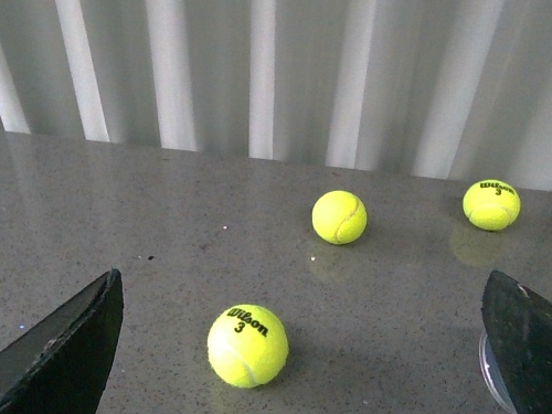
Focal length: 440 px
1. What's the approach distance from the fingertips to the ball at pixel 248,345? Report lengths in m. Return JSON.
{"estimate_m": 0.165}
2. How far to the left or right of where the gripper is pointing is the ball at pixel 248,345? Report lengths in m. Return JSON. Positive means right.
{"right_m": -0.017}
